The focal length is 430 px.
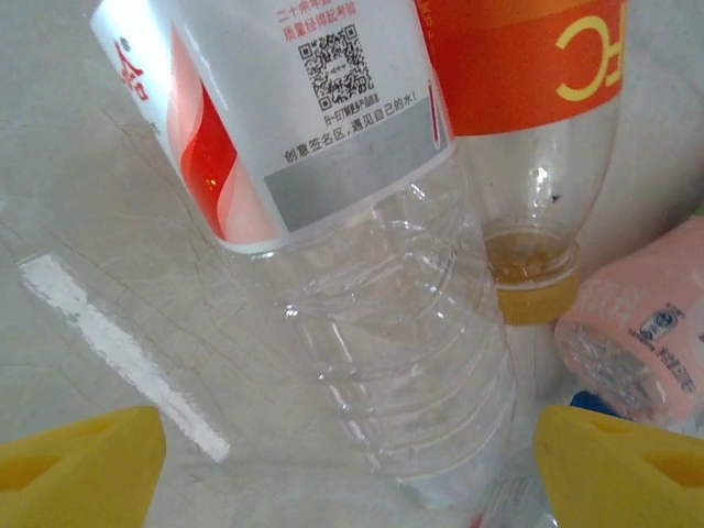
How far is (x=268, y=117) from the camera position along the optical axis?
0.240 ft

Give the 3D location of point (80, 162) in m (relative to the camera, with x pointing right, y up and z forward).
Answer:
(-0.073, 0.028, 0.118)

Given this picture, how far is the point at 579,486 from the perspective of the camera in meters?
0.08

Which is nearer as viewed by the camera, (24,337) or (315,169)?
(315,169)

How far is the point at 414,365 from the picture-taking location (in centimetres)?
10.7

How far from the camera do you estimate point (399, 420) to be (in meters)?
0.11

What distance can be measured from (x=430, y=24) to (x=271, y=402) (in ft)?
0.45

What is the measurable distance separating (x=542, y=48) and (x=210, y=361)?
0.13 meters

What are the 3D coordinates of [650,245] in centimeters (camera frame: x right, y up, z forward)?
(13.6, 0.9, 19.1)

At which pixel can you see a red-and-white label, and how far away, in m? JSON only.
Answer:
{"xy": [330, 208], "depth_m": 0.082}

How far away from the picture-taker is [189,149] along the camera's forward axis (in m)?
0.08

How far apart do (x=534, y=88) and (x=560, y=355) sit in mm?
148

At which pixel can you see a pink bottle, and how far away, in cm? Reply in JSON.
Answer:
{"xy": [649, 342], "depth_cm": 15.7}

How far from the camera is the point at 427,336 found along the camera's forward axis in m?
0.10

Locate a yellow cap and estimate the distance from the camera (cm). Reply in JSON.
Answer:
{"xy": [540, 303], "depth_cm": 14.1}

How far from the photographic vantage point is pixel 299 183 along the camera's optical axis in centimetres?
7.8

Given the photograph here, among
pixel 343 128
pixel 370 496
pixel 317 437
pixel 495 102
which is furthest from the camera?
pixel 370 496

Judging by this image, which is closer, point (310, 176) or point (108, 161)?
point (310, 176)

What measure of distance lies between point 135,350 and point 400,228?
101mm

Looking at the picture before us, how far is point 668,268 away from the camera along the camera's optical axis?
171 mm
